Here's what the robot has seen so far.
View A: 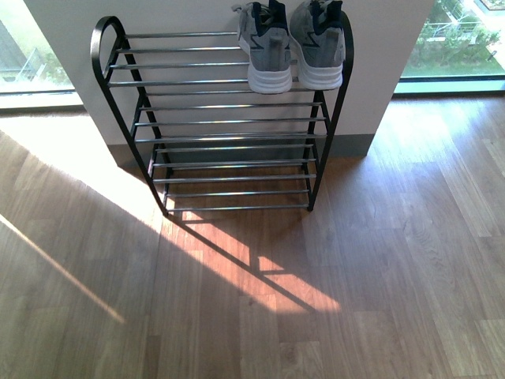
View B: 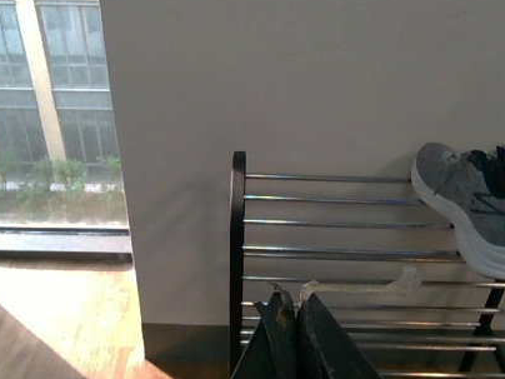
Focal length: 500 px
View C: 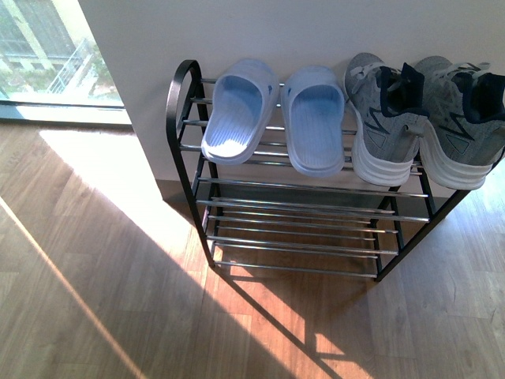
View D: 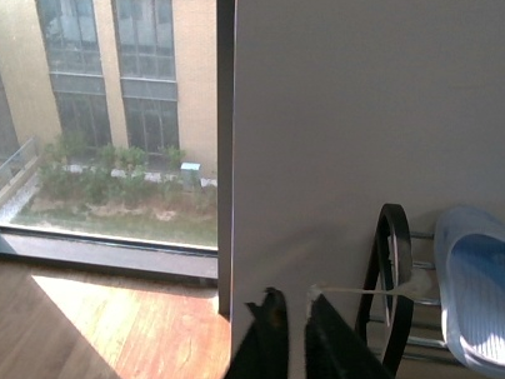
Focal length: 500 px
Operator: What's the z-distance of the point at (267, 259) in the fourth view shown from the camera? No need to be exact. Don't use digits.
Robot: Seven hundred one millimetres.
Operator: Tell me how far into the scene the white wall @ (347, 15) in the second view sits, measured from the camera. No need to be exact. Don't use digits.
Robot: Six hundred twenty-four millimetres.
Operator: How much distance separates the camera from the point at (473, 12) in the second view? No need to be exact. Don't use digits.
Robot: Six hundred twenty millimetres.
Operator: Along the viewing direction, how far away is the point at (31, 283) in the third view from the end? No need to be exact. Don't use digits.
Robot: One thousand two hundred twenty-seven millimetres.
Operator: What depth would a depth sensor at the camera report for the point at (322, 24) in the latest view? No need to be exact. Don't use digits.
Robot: Five hundred twenty-nine millimetres.
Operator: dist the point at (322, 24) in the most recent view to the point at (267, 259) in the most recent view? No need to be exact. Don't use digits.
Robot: Three hundred twenty-six millimetres.
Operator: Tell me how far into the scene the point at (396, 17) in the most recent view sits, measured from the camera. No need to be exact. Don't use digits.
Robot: Five hundred thirteen millimetres.
